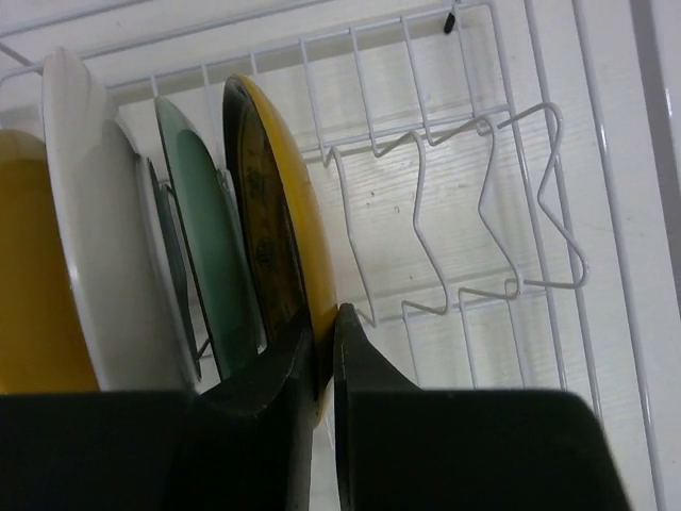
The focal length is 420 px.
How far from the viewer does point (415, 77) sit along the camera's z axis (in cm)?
25.7

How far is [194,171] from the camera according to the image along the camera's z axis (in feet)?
0.469

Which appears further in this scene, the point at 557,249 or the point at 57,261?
the point at 557,249

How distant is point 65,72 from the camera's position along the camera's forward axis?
0.120m

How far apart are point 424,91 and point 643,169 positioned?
0.475 feet

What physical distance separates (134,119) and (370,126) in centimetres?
15.1

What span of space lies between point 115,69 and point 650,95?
0.336m

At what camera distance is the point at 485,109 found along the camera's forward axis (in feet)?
0.850

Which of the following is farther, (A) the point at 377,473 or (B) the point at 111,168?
(B) the point at 111,168

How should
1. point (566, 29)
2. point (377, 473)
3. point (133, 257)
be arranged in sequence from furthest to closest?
point (566, 29)
point (133, 257)
point (377, 473)

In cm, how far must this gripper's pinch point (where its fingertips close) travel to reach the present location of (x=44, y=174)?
12.1

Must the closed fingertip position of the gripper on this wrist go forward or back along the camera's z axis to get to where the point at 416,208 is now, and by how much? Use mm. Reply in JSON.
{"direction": "forward", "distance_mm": 117}

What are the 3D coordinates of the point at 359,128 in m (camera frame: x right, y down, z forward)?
(0.010, -0.082, 0.264)

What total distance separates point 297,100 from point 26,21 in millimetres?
182

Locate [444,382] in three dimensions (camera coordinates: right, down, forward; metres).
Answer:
(0.066, 0.081, 0.274)

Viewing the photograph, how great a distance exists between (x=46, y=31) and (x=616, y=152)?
36.9 cm

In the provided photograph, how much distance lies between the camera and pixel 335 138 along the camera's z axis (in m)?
0.265

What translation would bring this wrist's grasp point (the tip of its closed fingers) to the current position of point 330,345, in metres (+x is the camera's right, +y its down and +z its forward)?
(0.002, 0.002, -0.047)

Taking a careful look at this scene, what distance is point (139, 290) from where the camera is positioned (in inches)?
4.72

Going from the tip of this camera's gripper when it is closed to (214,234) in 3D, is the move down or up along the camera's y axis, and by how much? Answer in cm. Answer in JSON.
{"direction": "up", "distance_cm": 2.7}

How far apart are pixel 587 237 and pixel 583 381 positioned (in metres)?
0.093

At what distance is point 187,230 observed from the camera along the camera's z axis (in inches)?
5.19

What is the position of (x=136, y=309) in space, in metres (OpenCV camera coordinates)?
(-0.057, 0.014, 0.115)

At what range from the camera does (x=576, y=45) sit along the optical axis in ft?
0.834

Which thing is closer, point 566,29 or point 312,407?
point 312,407

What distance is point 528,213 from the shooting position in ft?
0.863

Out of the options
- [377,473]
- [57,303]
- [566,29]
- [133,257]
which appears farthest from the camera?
[566,29]
